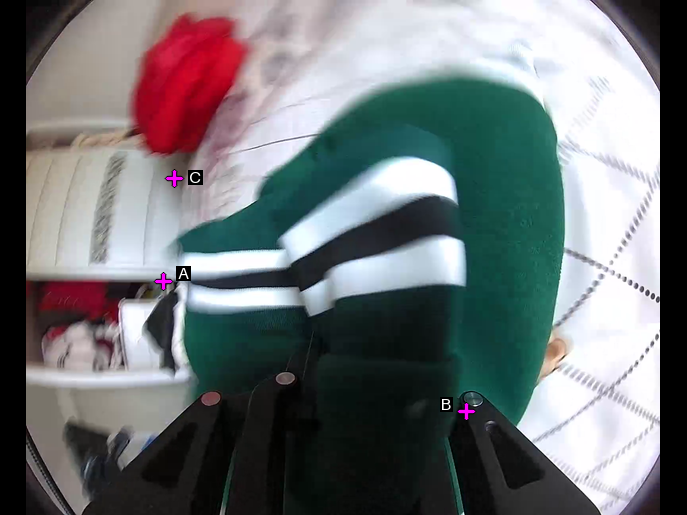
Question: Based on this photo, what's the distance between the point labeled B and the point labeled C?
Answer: Roughly 2.27 m.

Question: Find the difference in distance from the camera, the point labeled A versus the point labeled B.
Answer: Roughly 1.47 m.

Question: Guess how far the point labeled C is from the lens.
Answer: Roughly 1.65 m.

